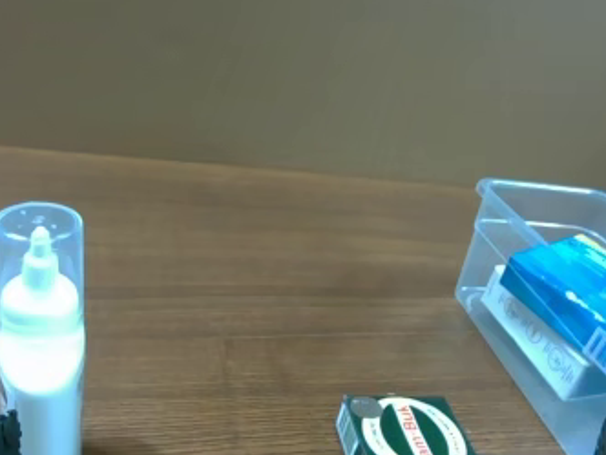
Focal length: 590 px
Input: Please compare the surface at (510, 307) and the surface at (221, 103) and say which is nearer to the camera. Format: JSON
Output: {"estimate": "surface at (510, 307)"}
Input: Is the surface at (15, 432) less than 20 centimetres from the camera? Format: JSON
Output: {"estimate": true}
Input: From where the camera stands, is the surface at (115, 216) or the surface at (449, 380) closer? Format: JSON
Output: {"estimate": "surface at (449, 380)"}
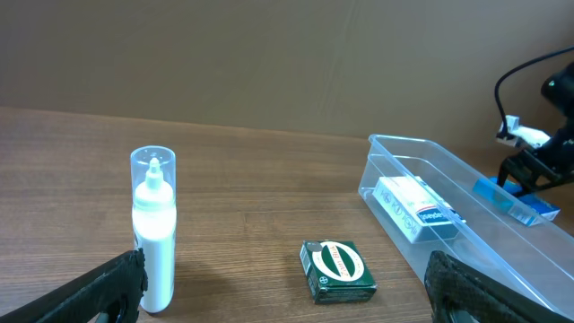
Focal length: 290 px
Input: Please compare the surface at (496, 242) and the surface at (133, 274) and say which is nearer to the camera. Format: JSON
Output: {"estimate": "surface at (133, 274)"}
Input: Is the surface at (360, 151) less than 81 centimetres from the camera? Format: JSON
Output: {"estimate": true}
Input: From where the camera stands, is the surface at (422, 155) or the surface at (413, 189) closer? Format: JSON
Output: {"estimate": "surface at (413, 189)"}
